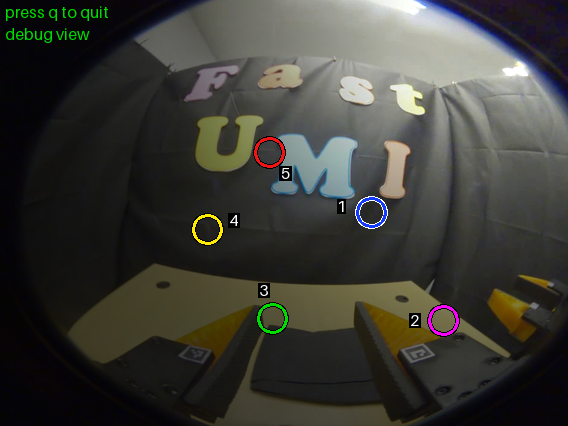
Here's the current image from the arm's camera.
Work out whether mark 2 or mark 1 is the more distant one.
mark 1
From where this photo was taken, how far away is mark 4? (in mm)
923mm
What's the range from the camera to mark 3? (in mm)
488mm
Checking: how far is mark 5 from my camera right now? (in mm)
924mm
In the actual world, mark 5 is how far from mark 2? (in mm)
1142mm
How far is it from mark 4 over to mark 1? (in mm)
825mm
